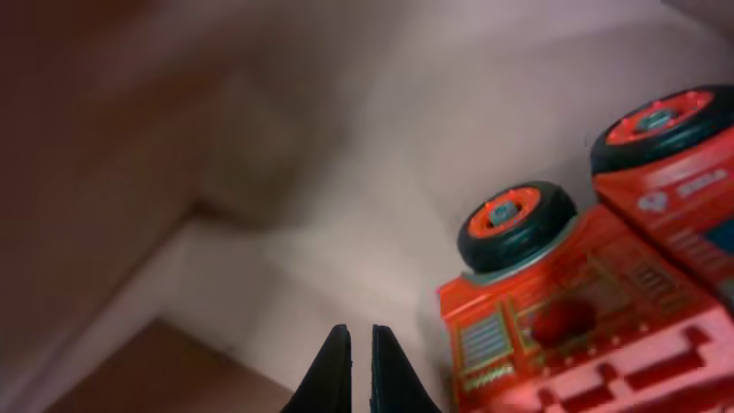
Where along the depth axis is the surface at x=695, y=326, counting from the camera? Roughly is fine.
The camera is 6 centimetres from the surface at x=695, y=326.
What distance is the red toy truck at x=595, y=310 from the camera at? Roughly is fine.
Approximately 7 centimetres.
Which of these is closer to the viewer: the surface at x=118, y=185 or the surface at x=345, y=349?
That would be the surface at x=345, y=349.
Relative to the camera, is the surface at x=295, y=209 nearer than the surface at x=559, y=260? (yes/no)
no
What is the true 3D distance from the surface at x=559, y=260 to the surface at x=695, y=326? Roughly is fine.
They're about 3 centimetres apart.
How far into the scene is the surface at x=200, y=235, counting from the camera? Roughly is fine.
It's roughly 16 centimetres from the lens.
